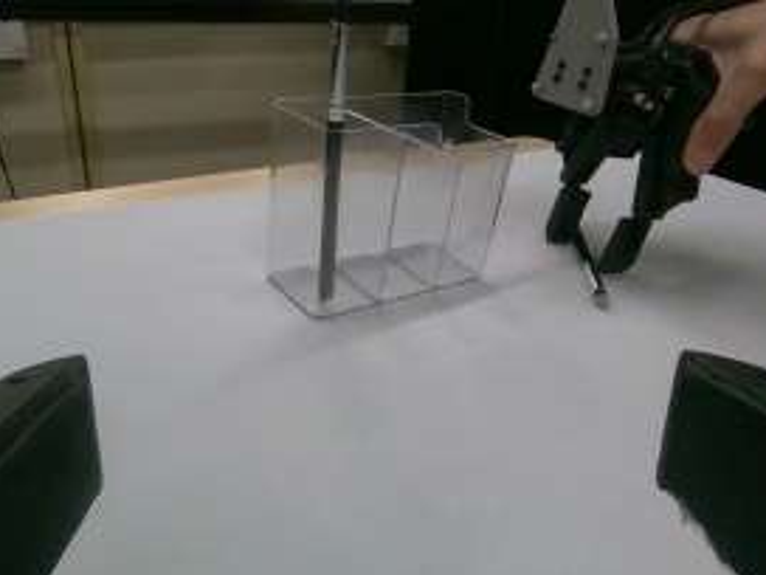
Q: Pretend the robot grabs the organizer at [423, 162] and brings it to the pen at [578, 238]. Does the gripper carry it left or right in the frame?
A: right
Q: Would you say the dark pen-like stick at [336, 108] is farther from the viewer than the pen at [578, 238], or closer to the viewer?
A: closer
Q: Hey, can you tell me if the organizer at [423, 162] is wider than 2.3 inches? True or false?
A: True.
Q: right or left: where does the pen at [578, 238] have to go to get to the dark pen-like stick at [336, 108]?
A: left
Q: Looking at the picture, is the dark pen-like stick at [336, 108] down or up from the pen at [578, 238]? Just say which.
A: up
